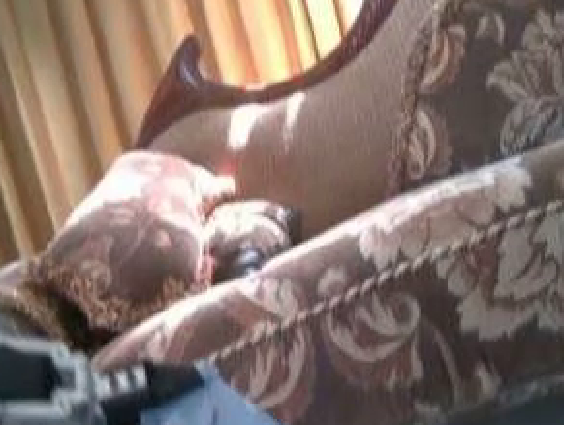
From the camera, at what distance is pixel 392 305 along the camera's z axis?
886mm

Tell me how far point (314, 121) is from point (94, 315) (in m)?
0.852

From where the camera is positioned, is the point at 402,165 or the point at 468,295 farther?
the point at 402,165

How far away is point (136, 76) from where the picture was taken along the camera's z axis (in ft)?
8.336

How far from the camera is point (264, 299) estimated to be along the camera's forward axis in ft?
3.127

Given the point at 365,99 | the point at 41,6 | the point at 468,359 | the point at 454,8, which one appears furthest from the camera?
the point at 41,6

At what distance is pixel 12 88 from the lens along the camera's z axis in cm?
258.0

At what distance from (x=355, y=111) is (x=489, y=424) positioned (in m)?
0.894

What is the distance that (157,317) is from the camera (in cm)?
107.0

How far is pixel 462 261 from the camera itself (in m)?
0.874

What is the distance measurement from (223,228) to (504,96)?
2.083ft

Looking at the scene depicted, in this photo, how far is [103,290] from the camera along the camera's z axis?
1.101 meters

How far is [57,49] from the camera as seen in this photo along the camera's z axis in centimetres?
256.3

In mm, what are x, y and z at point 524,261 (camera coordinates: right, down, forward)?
(305, 50, 857)

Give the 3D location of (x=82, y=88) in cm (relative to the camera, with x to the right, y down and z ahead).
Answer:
(-83.2, -38.8, 259.7)

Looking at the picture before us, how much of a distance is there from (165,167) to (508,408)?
0.921 m

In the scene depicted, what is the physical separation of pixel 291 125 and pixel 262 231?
35.2 cm

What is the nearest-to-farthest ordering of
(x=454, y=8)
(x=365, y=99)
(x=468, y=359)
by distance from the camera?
(x=468, y=359)
(x=454, y=8)
(x=365, y=99)

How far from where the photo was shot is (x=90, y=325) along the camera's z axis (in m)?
1.139

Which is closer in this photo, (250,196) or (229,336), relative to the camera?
(229,336)

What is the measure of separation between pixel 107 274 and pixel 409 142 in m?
0.723

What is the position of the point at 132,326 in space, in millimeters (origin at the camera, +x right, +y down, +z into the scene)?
(-266, 151, 1092)

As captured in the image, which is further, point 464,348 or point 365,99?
point 365,99
